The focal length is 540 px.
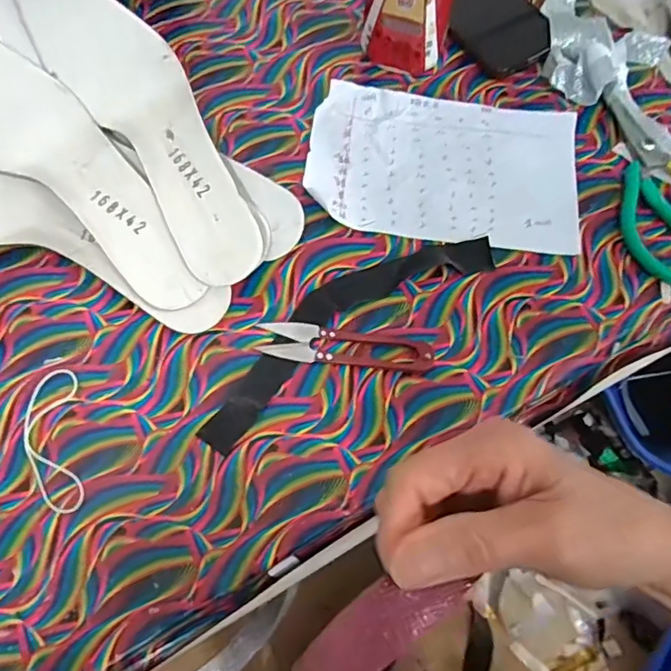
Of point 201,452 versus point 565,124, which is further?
point 565,124

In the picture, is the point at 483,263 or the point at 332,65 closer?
the point at 483,263

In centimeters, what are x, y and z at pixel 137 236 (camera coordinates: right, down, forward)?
(-13.1, -6.5, 35.8)

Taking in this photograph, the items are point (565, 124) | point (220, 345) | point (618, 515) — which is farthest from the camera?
point (565, 124)

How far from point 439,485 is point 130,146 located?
314mm

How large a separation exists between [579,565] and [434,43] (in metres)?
0.386

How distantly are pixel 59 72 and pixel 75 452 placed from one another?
10.49 inches

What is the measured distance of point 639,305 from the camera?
38.7 cm

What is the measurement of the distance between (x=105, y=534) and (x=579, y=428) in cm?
91.4

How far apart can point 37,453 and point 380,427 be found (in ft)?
0.697

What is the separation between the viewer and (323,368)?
355 millimetres

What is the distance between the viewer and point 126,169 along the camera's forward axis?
0.369 metres

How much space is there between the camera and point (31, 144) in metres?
0.375

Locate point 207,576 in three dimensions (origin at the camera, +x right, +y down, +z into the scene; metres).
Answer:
(-0.073, 0.139, 0.305)

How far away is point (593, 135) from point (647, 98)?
7.1 centimetres

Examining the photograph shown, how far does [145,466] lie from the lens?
329mm

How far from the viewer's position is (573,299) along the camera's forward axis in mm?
385

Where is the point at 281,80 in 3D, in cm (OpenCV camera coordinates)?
(-4.5, -21.1, 44.9)

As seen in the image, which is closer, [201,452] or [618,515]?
[618,515]

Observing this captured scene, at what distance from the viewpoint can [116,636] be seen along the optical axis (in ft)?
0.963

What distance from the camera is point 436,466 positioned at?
0.685ft

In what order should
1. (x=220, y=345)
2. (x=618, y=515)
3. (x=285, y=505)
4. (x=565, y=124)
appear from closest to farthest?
(x=618, y=515), (x=285, y=505), (x=220, y=345), (x=565, y=124)

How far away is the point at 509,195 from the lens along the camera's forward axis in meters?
0.414
